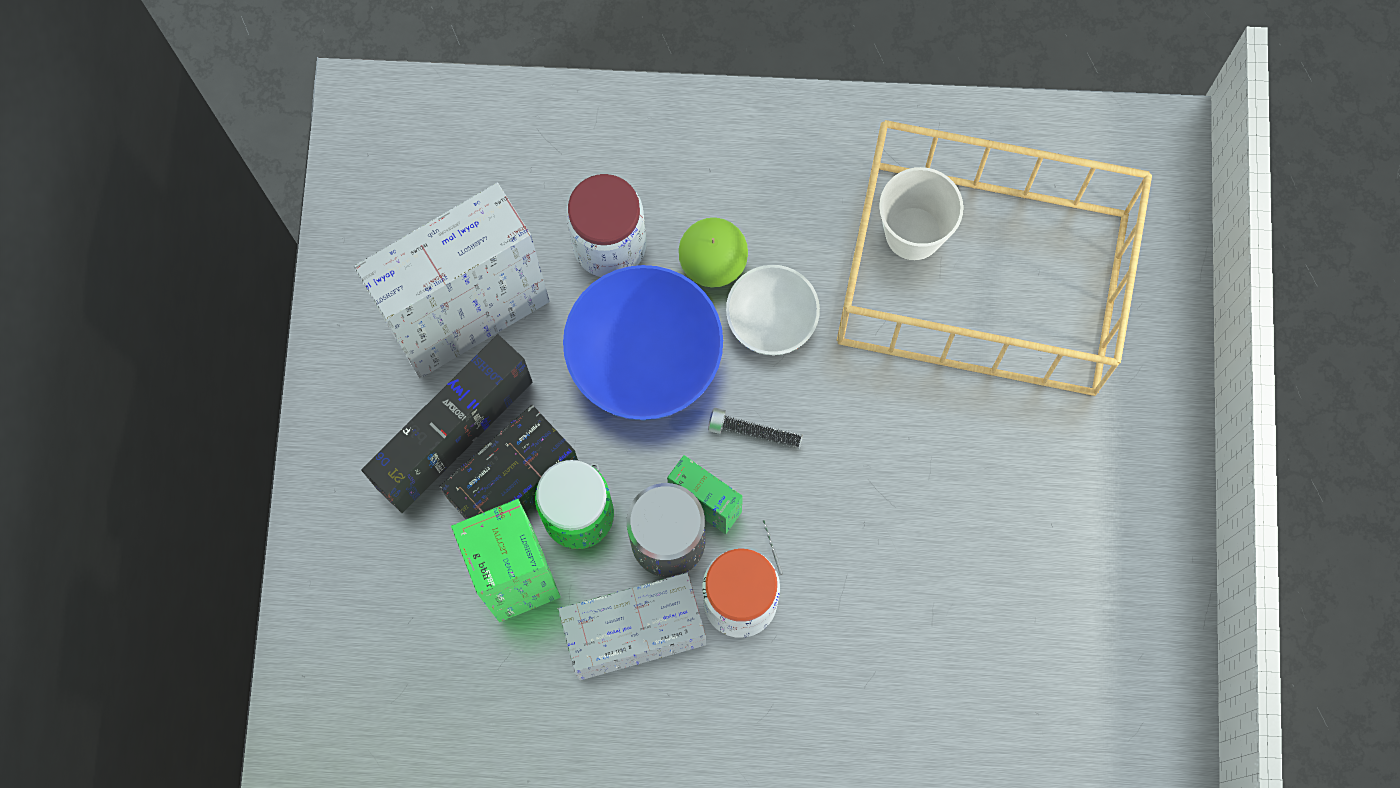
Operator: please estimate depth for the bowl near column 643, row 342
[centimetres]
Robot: 204
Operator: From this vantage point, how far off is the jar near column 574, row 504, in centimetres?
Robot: 190
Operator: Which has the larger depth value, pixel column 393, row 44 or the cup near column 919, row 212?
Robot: pixel column 393, row 44
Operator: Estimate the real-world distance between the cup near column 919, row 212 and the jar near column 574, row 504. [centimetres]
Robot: 49
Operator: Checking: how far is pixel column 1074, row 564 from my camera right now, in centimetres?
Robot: 198
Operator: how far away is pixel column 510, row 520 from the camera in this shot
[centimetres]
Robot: 181
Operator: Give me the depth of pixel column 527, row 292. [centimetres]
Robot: 199
